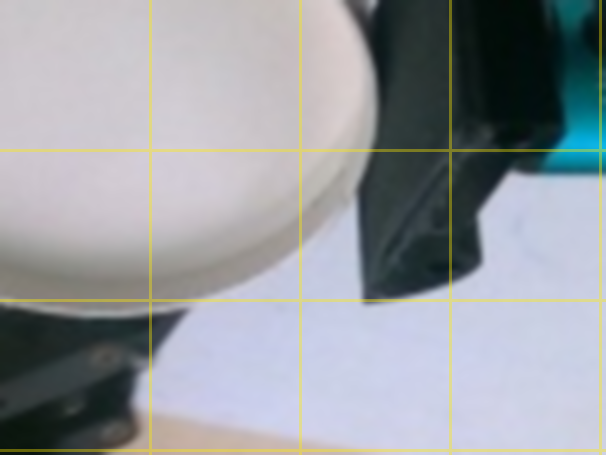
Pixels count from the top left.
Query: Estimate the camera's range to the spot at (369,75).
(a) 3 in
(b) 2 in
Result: a
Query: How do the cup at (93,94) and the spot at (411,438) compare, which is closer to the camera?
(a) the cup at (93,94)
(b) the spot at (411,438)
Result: a
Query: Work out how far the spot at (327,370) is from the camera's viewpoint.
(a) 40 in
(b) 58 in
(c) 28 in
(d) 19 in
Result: d
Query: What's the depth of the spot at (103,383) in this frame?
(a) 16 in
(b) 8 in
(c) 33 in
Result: b
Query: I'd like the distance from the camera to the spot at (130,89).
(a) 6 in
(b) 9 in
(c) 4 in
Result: c
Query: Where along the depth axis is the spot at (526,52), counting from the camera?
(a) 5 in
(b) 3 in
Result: b
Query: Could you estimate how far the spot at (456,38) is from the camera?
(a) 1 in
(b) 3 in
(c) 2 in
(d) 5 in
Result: b
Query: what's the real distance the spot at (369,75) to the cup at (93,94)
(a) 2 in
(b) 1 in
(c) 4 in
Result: b
